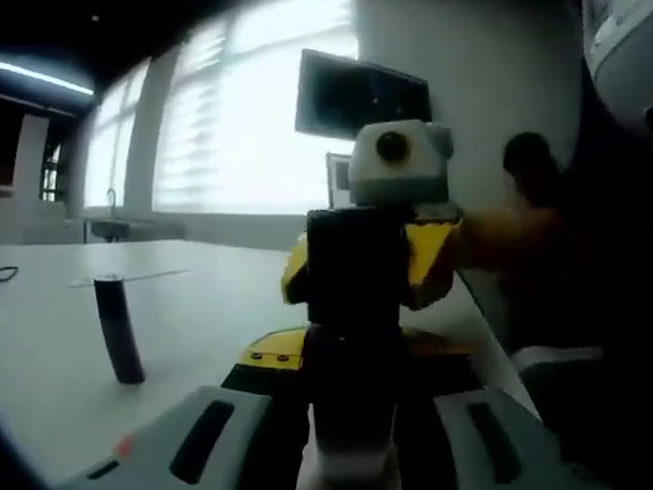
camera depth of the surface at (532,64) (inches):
33.1
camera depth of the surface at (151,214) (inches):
75.6
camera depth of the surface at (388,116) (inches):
39.0
